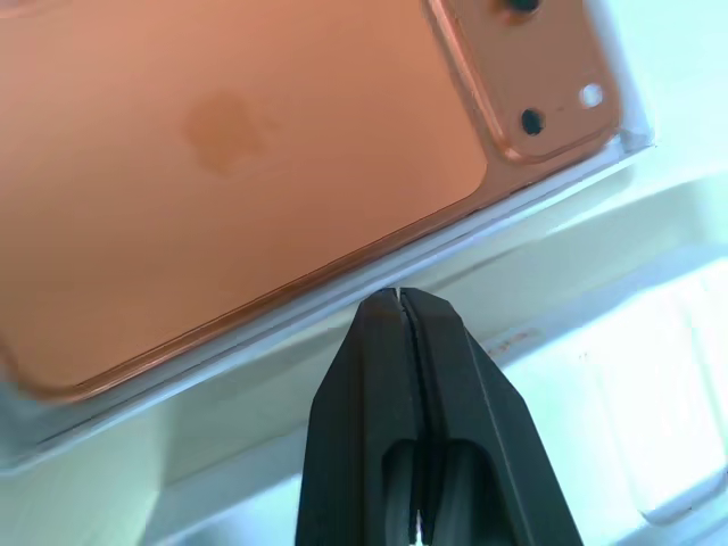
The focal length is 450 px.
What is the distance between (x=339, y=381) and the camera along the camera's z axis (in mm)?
68

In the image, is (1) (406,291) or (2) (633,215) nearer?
(1) (406,291)

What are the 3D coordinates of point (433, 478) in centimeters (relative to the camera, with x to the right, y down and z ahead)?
(1.0, 2.8, 6.0)

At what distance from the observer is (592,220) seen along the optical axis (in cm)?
13.6

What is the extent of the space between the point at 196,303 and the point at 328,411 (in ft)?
0.16

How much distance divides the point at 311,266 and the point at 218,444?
0.163ft

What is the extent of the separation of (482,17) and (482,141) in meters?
0.03

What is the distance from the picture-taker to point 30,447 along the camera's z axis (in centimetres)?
9.5

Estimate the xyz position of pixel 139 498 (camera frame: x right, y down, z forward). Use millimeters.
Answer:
(-53, 55, 107)

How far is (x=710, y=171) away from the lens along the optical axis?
0.485 ft

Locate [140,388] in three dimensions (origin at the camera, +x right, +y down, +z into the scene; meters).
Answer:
(-0.047, 0.025, 0.097)

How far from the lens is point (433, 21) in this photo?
0.11m

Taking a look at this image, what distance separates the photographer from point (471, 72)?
11.3cm

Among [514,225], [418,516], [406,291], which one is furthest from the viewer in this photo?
[514,225]

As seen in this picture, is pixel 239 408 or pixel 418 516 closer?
pixel 418 516

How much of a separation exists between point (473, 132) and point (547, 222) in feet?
0.13

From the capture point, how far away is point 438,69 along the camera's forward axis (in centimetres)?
11.1

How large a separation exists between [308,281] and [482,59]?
7.2cm

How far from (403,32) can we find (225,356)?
0.09m

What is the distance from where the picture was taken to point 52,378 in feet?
0.31

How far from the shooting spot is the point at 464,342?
7.2cm

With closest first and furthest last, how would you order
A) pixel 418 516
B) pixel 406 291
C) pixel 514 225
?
pixel 418 516
pixel 406 291
pixel 514 225
